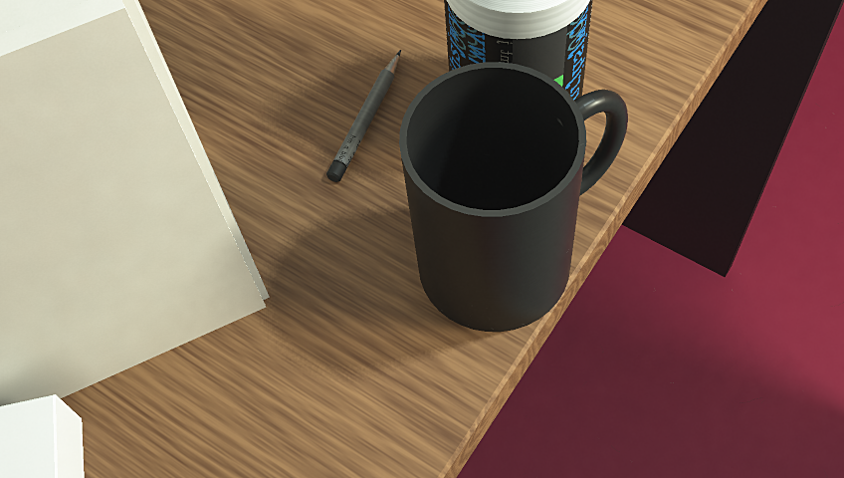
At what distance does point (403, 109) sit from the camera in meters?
0.566

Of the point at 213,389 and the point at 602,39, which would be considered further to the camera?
the point at 602,39

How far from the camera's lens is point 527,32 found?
45.0cm

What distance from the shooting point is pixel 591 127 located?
55.1 cm

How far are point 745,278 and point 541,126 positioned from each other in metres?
1.051

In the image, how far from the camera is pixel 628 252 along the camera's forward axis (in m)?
1.459

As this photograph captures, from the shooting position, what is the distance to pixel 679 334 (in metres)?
1.394

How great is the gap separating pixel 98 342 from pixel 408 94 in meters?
0.215

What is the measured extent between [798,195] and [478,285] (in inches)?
45.51

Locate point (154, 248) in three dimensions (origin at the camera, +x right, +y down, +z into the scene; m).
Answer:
(-0.112, 0.004, 0.431)

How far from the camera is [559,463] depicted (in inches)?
51.96

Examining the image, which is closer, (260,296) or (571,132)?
(571,132)

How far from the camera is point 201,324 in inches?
19.63

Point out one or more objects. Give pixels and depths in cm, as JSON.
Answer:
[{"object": "mug", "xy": [500, 164], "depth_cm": 50.2}]

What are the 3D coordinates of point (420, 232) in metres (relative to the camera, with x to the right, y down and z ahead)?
(-0.001, -0.003, 0.448)

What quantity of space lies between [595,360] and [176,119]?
108.2 centimetres

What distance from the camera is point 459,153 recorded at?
487mm

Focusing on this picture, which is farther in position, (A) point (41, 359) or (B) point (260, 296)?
(B) point (260, 296)
